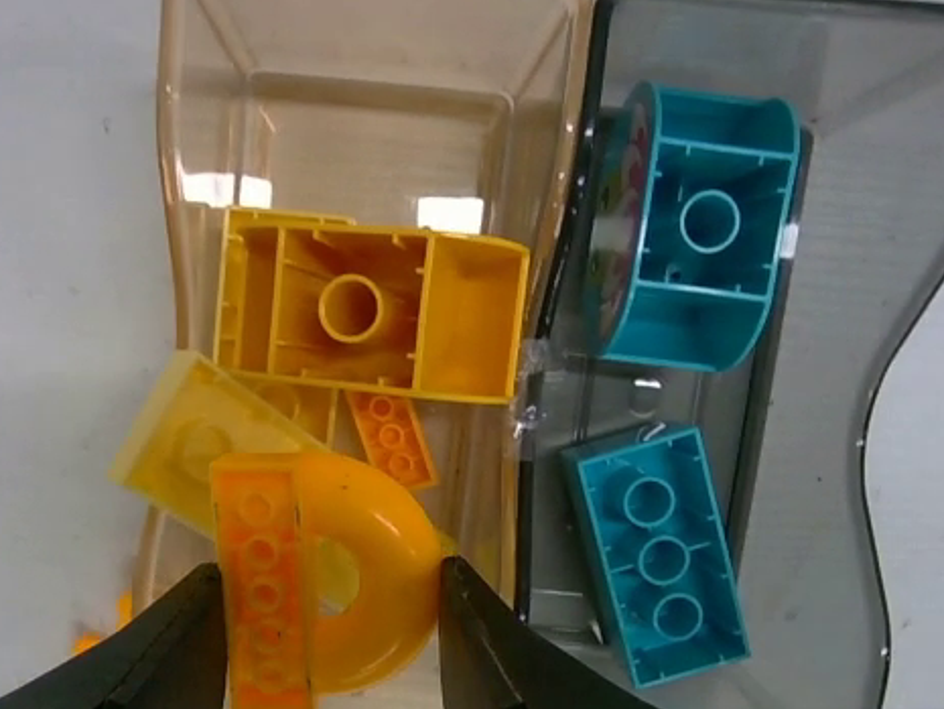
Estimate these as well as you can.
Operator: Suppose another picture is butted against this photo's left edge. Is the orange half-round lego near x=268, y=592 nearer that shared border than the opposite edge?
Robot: yes
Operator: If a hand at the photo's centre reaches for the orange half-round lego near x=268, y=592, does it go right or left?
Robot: left
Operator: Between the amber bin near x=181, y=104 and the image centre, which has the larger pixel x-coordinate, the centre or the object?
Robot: the centre
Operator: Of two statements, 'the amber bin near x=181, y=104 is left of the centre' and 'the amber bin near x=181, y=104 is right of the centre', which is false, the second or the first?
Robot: the second
